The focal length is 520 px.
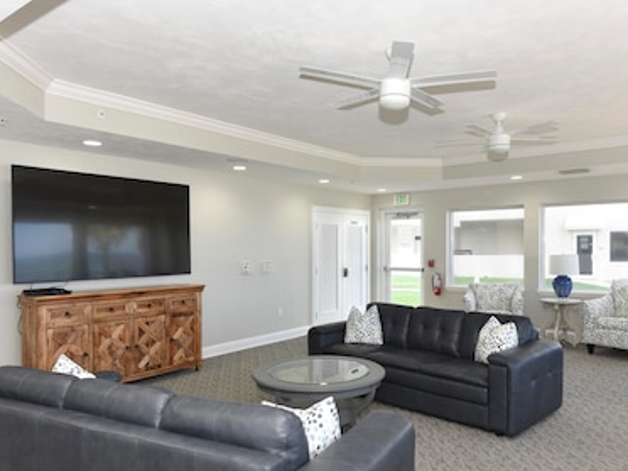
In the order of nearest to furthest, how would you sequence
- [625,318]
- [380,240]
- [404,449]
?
1. [404,449]
2. [625,318]
3. [380,240]

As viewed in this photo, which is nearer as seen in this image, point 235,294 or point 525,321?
point 525,321

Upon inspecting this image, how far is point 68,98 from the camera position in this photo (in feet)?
14.7

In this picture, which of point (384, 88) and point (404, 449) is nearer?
point (404, 449)

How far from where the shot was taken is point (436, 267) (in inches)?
356

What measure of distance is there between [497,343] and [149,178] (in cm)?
431

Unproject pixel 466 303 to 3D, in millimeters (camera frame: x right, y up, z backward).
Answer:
(2271, -1016, -7611)

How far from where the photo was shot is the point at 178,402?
2.02 m

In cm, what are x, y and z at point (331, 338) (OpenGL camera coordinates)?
(18, -103, -511)

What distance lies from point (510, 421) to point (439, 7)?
282cm

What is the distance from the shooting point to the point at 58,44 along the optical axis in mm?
3614

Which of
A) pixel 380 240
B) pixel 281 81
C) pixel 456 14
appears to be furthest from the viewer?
pixel 380 240

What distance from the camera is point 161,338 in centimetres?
560

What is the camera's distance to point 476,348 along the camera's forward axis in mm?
4330

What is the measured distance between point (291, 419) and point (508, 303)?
249 inches

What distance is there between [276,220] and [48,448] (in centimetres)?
585

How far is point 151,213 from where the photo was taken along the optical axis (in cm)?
596

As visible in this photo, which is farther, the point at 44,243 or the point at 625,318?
the point at 625,318

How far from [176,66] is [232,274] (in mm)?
3637

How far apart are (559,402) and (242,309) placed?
171 inches

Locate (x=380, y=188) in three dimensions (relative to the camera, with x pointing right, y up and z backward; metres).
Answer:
(1.13, 0.77, -8.84)

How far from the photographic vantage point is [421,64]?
3.90 metres

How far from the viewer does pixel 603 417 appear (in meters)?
4.17
